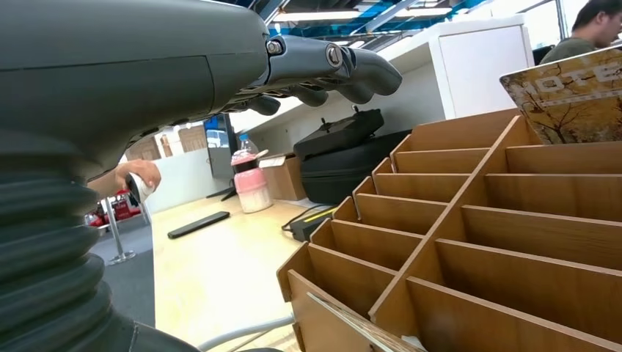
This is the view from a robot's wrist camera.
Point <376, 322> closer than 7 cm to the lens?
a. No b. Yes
a.
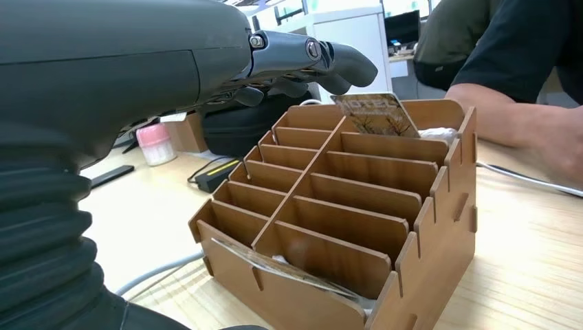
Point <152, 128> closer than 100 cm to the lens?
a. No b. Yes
b.
